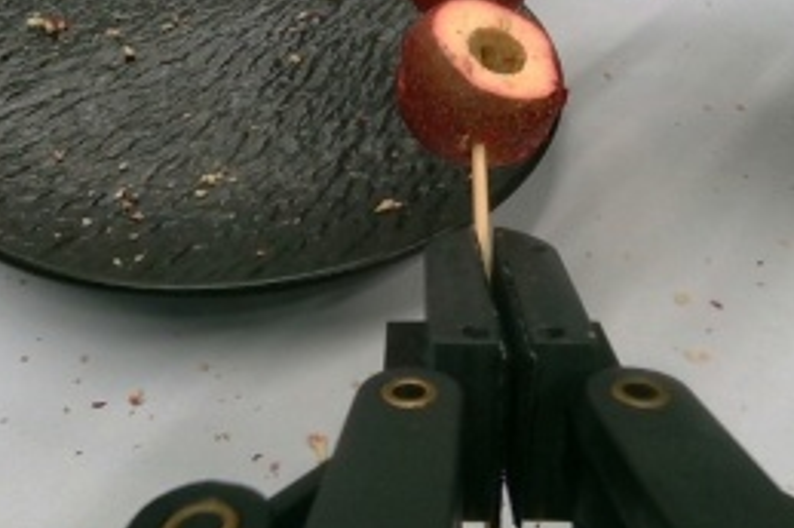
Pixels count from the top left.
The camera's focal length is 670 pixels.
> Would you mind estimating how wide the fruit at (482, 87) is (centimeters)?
about 2.4 centimeters
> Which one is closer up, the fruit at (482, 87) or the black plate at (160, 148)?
the fruit
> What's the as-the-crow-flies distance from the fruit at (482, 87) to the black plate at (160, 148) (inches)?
about 5.7 inches
